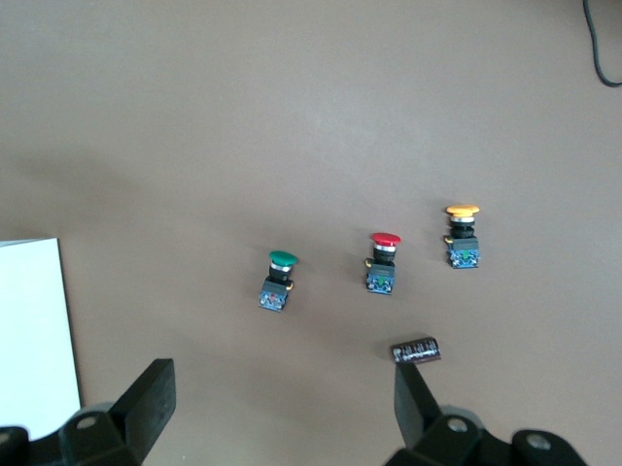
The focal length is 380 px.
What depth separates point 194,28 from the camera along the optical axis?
19.77 inches

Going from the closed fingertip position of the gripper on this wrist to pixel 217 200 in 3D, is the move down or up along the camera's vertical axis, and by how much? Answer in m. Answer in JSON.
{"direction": "up", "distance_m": 0.108}

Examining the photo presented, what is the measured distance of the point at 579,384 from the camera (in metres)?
0.520

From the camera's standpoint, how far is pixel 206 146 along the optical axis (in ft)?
1.715

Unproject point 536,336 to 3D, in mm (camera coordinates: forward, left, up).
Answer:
(517, -310, -141)

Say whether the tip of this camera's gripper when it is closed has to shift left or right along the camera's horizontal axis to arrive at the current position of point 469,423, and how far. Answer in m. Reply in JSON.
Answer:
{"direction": "right", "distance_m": 0.054}

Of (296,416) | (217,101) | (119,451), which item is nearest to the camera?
(119,451)

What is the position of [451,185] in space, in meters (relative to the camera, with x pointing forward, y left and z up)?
(0.500, -0.184, 0.065)

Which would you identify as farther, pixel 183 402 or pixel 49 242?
pixel 183 402

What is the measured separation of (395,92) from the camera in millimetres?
490

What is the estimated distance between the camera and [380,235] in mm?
507

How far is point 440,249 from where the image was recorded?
1.683 feet

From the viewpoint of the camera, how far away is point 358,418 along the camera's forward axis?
55.7 cm

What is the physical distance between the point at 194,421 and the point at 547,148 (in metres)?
0.641

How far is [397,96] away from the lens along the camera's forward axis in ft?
1.607

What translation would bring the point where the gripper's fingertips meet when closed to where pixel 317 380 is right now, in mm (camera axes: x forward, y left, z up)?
(391, -16, -156)

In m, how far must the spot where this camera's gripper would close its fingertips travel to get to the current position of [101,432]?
0.077

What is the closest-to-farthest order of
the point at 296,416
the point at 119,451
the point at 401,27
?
the point at 119,451 < the point at 401,27 < the point at 296,416

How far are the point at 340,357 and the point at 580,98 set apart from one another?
46.7 cm

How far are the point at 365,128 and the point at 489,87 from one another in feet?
0.538

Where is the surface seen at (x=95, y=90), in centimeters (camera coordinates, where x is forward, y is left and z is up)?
(52.7, 30.8, 20.4)

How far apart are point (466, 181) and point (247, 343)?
1.262 ft

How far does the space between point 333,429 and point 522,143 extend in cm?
48.4

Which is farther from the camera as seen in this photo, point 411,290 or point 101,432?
point 411,290

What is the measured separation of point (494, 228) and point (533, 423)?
0.291 m

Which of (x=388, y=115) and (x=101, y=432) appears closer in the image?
(x=101, y=432)

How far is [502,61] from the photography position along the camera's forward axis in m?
0.472
